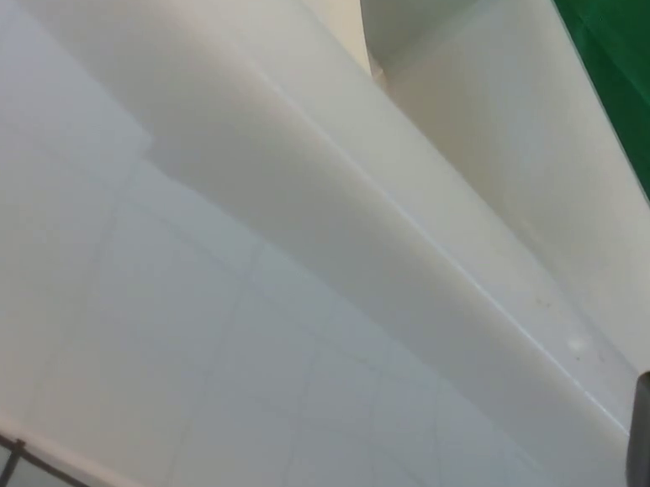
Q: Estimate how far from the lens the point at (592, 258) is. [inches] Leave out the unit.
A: 13.6
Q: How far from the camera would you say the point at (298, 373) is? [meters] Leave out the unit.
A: 0.297
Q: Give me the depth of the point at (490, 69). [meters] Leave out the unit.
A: 0.485
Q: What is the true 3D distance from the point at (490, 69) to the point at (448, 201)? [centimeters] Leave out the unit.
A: 40.7
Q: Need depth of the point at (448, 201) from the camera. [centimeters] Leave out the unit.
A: 10.3
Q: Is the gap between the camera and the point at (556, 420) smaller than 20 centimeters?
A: yes
